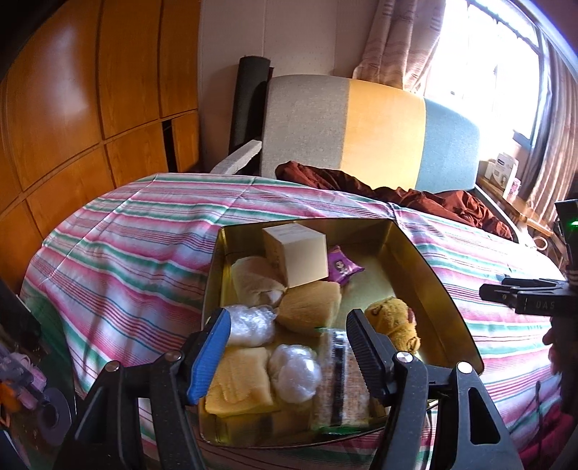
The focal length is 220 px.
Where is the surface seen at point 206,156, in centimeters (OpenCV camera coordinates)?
(-52.9, -62.5, 127.8)

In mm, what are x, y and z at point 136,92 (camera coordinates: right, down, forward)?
(-636, -678, 582)

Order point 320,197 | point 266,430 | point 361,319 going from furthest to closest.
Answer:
point 320,197
point 266,430
point 361,319

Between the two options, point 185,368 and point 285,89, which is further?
point 285,89

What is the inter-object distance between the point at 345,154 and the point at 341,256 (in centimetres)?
78.0

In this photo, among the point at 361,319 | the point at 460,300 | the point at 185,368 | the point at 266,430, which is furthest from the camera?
the point at 460,300

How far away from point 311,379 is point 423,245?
352 mm

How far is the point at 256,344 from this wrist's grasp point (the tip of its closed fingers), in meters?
0.089

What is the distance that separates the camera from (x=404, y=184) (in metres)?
0.909

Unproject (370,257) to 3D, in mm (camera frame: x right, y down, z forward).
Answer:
(132, 8, 337)

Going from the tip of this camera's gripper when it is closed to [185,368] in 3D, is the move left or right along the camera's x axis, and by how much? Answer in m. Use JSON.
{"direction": "left", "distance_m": 0.038}

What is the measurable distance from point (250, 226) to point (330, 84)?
89.2 cm

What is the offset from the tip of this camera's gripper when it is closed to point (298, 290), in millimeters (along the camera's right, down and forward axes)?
(13, 6, 108)

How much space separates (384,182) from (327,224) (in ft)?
2.530

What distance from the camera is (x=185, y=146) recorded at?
1.046 metres

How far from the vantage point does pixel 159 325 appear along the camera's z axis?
23.1cm

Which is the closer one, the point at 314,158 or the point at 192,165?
the point at 314,158

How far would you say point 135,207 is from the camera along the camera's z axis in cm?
45.1

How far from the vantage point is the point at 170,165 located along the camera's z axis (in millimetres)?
1011

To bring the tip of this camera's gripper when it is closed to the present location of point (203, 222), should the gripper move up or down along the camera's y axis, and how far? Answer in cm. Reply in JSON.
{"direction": "up", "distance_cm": 9.2}

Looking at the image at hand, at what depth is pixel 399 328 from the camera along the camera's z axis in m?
0.188

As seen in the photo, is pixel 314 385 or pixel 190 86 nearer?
pixel 314 385

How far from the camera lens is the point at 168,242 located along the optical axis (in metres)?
0.355

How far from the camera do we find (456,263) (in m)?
0.339

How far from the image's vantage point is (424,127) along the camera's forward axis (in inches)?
29.85

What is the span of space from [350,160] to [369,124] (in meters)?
0.196

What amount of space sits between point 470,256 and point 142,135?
4.017ft
